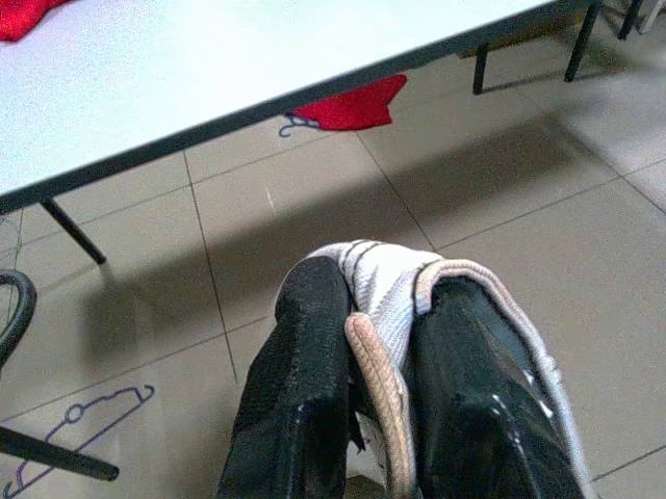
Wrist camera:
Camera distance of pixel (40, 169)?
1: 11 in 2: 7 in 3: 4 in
1
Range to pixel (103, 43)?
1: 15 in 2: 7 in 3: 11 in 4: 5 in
1
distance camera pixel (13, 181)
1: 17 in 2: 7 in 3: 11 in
3
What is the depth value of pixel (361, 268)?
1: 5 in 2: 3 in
2
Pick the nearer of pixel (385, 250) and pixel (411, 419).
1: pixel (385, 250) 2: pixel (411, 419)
2
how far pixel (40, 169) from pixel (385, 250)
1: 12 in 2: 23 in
1
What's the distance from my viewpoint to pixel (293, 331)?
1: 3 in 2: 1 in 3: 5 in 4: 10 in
1
